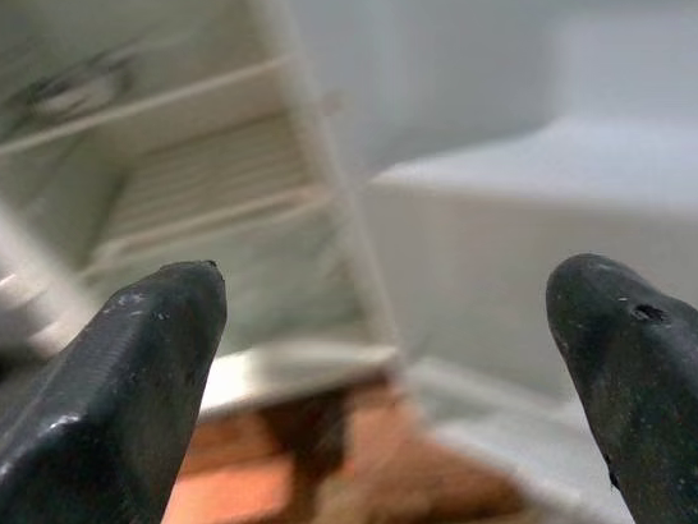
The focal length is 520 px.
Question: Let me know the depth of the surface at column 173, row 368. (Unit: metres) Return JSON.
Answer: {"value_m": 0.076}

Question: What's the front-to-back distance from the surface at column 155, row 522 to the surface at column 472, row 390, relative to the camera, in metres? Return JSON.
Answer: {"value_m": 0.442}

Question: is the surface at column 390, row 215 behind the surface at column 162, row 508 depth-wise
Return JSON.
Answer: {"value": true}

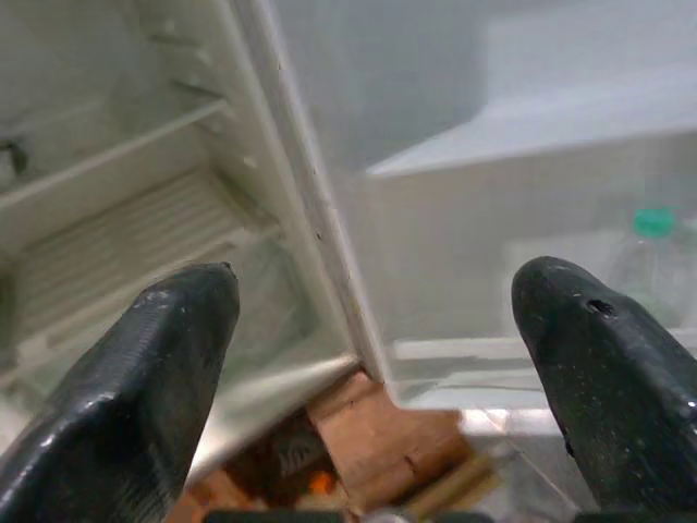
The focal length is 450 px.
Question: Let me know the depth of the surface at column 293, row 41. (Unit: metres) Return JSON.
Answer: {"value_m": 0.273}

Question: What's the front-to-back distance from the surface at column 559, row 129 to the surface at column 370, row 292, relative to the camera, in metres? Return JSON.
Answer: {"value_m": 0.081}

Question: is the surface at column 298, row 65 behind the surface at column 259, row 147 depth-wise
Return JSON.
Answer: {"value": false}

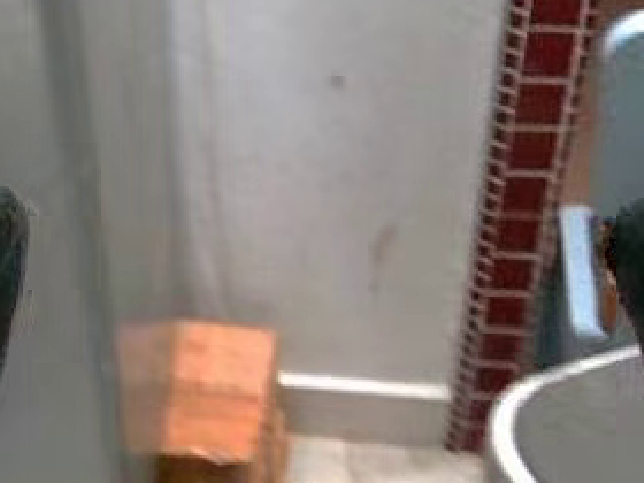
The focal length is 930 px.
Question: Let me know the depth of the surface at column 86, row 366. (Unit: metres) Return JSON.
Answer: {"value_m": 0.561}

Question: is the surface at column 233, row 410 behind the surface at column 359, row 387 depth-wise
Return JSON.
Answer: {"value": false}

